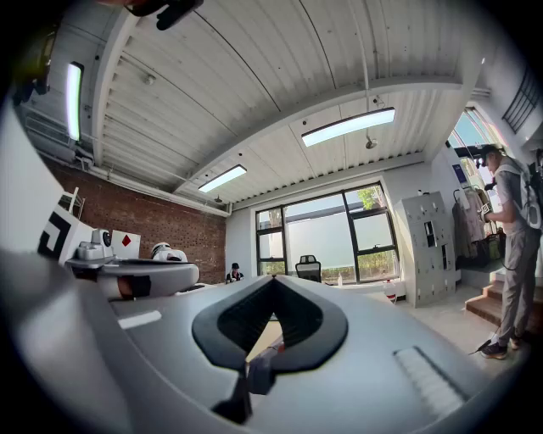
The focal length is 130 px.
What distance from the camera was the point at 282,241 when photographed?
3322 millimetres

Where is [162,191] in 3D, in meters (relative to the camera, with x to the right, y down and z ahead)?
(-2.442, -0.510, 2.221)

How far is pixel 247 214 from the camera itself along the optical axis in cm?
381.9

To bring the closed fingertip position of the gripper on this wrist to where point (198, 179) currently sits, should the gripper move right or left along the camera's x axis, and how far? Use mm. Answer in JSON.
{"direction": "left", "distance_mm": 1685}

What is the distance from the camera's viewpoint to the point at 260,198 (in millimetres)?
3538

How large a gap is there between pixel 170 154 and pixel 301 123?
85.75 inches

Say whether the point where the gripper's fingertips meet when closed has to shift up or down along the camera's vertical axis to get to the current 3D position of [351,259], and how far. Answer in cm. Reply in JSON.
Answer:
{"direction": "down", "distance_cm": 92.9}

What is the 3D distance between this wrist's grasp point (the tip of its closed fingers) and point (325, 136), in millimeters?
1649

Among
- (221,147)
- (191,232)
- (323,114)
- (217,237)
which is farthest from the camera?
(217,237)

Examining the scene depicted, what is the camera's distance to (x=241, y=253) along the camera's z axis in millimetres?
3580

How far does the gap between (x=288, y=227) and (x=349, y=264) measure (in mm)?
1744

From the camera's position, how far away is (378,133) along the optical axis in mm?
1538

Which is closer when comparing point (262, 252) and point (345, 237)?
point (345, 237)

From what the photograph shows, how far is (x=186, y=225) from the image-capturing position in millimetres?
2991

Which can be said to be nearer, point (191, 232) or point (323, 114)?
point (323, 114)

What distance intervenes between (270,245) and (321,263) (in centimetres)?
147.6

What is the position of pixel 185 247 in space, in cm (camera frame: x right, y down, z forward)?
(-231.6, 84.0, 285.2)

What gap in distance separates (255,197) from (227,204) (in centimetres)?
109.5

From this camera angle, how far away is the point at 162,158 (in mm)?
1745

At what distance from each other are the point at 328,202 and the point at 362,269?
1735mm

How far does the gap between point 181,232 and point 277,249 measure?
257.8 cm

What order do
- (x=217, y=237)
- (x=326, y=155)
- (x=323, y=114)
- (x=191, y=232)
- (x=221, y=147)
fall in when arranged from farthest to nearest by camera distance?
(x=217, y=237), (x=191, y=232), (x=326, y=155), (x=221, y=147), (x=323, y=114)

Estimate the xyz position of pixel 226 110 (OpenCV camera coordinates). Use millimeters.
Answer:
(-588, -1250, 1227)

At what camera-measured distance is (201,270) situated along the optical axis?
3066 mm

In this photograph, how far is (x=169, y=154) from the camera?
5.567 ft

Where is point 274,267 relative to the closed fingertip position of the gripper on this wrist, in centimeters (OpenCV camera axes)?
(-1.1, 138.8, 322.0)
